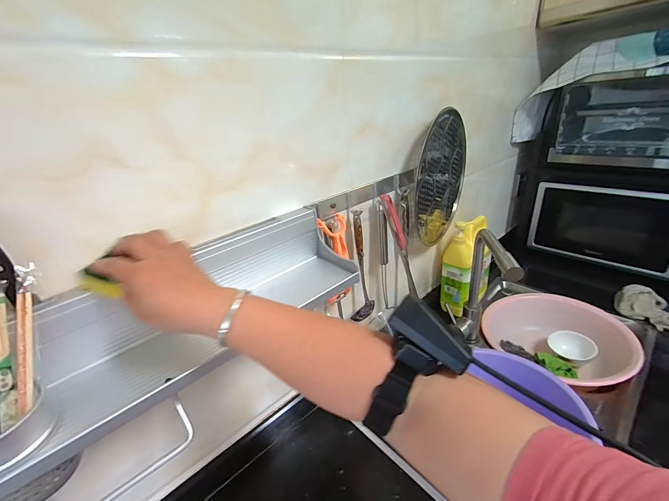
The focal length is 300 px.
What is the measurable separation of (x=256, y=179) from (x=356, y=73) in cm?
25.9

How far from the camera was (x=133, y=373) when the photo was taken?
355 millimetres

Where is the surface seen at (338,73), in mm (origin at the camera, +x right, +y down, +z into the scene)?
(6, -290, 497)

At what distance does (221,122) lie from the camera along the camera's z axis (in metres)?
0.40

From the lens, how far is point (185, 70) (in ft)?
1.16

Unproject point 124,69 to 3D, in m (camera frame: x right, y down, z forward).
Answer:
(-0.217, -0.189, 0.316)

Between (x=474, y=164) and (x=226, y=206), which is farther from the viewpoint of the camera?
(x=474, y=164)

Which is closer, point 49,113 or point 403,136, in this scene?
point 49,113

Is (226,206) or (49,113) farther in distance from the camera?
(226,206)

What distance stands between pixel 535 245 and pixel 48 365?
1.37 metres

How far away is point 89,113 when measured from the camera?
310 millimetres

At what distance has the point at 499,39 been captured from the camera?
0.86m

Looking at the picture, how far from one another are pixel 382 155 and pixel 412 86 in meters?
0.15

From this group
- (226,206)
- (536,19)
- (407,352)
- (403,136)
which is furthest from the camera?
(536,19)

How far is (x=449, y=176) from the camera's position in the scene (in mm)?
788

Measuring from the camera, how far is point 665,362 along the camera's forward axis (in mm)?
918

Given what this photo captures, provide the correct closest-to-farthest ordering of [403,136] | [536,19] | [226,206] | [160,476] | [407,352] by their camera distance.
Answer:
[407,352] < [226,206] < [160,476] < [403,136] < [536,19]

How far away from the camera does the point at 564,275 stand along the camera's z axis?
42.51 inches

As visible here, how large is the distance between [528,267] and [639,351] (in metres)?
0.52

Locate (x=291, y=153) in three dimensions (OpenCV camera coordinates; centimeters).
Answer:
(-6.8, -15.6, 48.7)

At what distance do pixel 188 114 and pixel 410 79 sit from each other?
435 mm

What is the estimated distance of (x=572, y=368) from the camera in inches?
30.92

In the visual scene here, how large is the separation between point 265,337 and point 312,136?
356 mm
